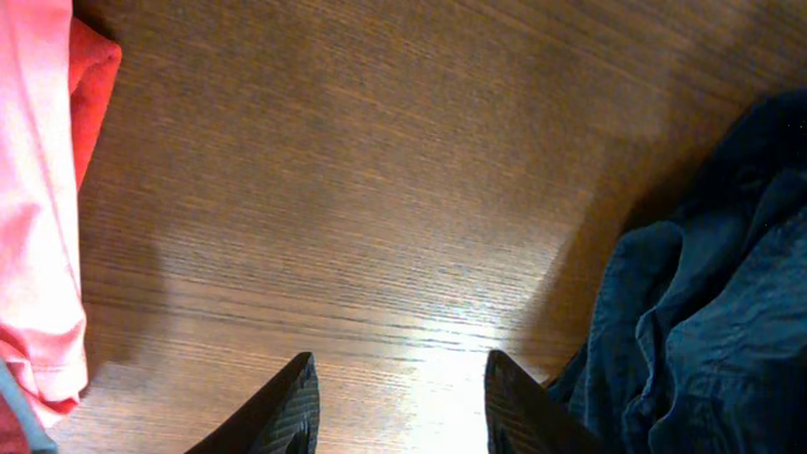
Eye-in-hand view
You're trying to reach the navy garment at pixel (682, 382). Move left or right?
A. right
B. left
A
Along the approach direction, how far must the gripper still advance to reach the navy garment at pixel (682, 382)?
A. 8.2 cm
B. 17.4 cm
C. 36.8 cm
A
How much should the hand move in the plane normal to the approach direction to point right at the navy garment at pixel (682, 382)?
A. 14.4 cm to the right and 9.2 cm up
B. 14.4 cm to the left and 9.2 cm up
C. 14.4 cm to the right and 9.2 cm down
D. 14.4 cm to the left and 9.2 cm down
C
